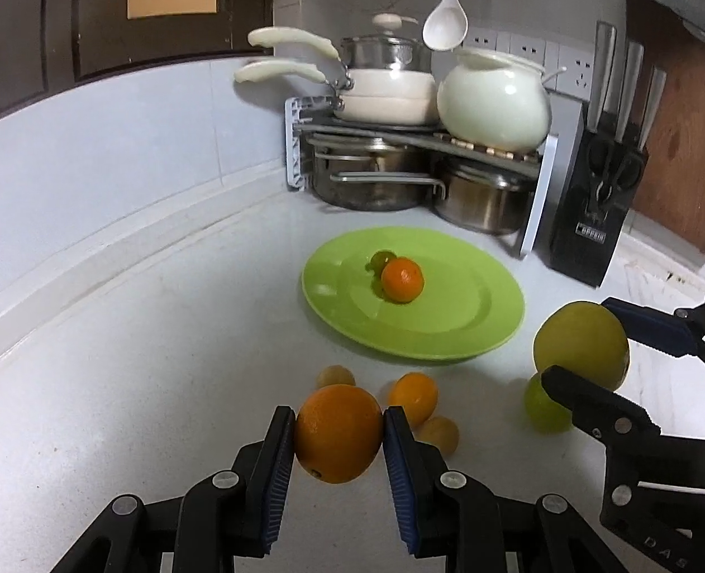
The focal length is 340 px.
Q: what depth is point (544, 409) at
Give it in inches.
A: 7.6 inches
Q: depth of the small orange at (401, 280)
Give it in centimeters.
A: 30.5 centimeters
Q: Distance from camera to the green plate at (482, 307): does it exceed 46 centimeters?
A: nope
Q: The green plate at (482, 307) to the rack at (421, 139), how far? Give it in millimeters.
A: 236 millimeters
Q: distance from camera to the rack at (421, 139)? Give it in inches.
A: 16.4 inches
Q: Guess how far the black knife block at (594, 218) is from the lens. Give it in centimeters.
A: 35.4 centimeters
